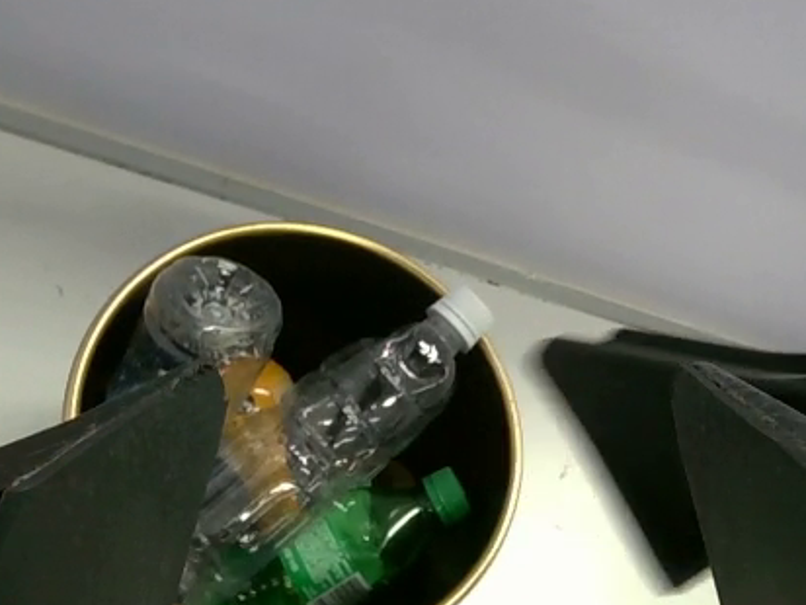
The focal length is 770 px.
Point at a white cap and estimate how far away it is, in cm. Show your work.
Position in the image: (463, 311)
Edges: (447, 297), (481, 334)
Apparent size = √((481 - 447)² + (334 - 297)²) = 50 px
Actual size ≈ 2.7 cm
Depth = focal length × actual size / apparent size = 770 × 2.7 / 50 = 41.6 cm
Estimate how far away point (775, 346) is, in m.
0.949
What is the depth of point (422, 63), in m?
0.624
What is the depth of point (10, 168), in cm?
64.6
